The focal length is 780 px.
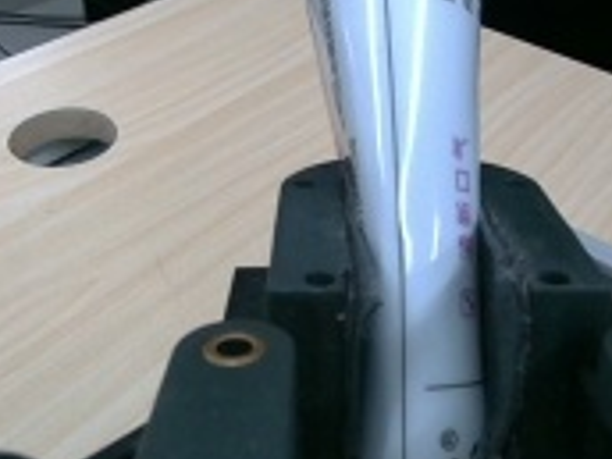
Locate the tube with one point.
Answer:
(396,83)

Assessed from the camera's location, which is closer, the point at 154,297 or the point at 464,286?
the point at 464,286

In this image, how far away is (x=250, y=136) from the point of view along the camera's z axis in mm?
374

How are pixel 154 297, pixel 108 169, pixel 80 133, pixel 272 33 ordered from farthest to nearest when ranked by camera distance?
pixel 272 33 → pixel 80 133 → pixel 108 169 → pixel 154 297

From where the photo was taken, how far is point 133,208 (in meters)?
0.330

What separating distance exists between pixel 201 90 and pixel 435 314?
335 mm

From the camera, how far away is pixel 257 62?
43.1cm

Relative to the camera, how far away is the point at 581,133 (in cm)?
38.5

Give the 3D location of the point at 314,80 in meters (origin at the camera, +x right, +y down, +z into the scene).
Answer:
(0.005, -0.082, 0.419)

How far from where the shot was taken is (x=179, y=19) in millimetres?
467

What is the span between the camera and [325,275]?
0.079 metres

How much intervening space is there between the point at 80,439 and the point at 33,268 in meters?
0.082

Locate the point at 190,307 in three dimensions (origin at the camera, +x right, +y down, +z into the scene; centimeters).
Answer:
(-4.2, 2.8, 28.8)

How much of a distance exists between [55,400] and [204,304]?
0.202 ft

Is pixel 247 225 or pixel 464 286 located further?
pixel 247 225

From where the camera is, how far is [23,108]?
38.3 cm

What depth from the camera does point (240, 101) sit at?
15.66 inches

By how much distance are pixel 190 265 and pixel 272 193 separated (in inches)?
2.19
